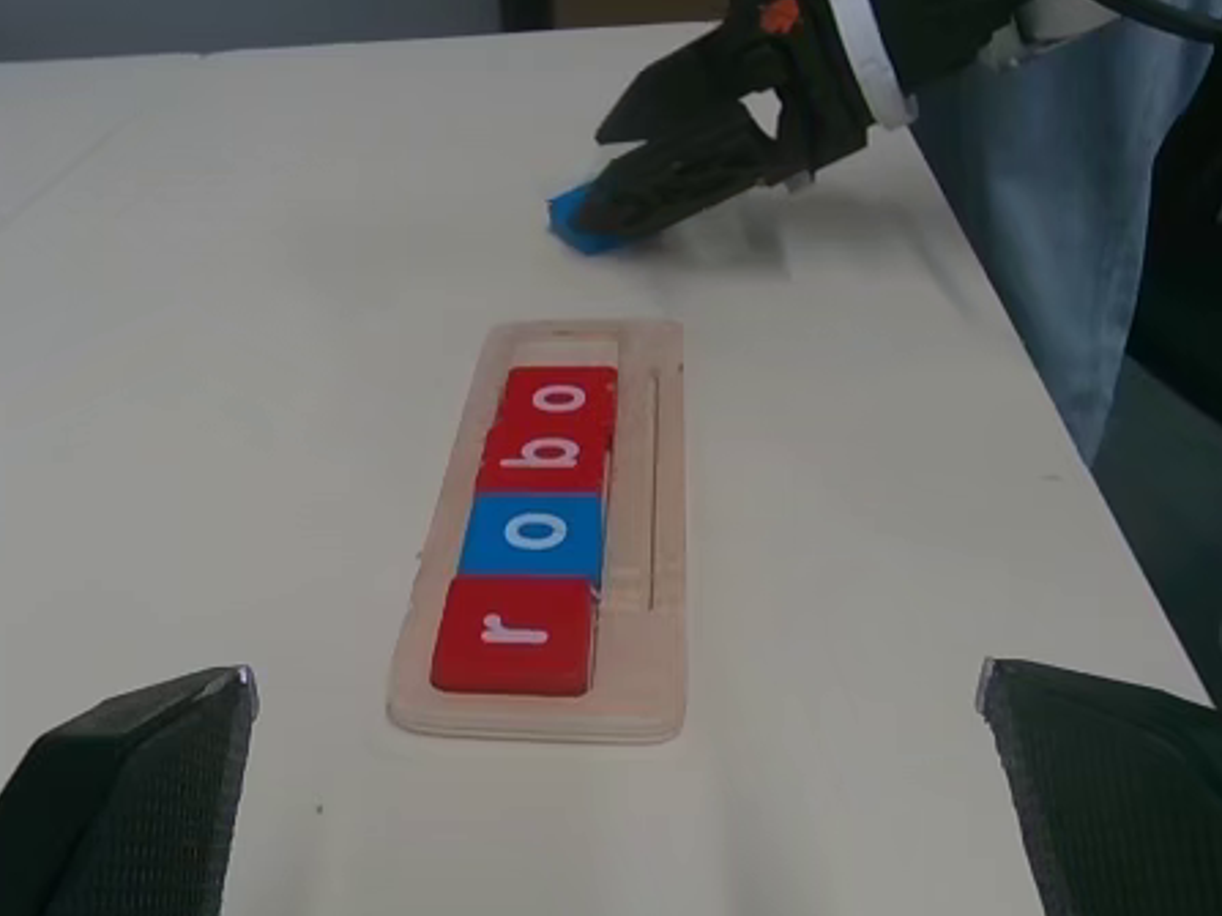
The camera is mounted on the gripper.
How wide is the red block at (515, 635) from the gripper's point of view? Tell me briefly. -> Close to 2.9 cm.
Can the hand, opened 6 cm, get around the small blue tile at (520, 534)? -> yes
